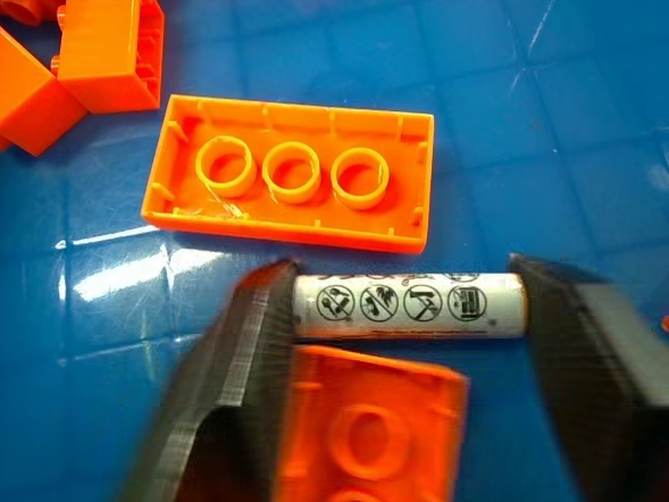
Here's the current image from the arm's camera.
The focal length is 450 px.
Query: Now determine: the silver-grey battery at [409, 306] or the spot at [640, 172], which is farther from the camera?
Result: the spot at [640, 172]
Query: Which is the closer of the two, the spot at [0, 370] or the spot at [243, 55]?
Result: the spot at [0, 370]
Query: Estimate the distance between the camera and the flat orange brick at [298, 186]. (Unit: centimeters) A rough figure will do.
Result: 11 centimetres
Query: What's the camera's distance to the spot at [148, 203]? (Unit: centimeters) A rough figure will do.
Result: 11 centimetres
